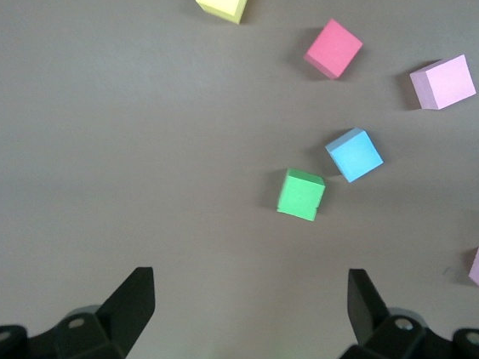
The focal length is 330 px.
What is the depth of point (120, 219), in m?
0.60
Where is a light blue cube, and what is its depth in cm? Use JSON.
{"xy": [355, 155], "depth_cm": 51.0}
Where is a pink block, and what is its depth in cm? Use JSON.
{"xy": [443, 82], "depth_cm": 48.6}
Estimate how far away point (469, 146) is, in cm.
56.4
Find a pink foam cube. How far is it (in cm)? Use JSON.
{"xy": [335, 46], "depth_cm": 48.0}
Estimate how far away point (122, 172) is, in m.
0.58
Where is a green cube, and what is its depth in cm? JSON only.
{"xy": [304, 188], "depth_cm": 52.0}
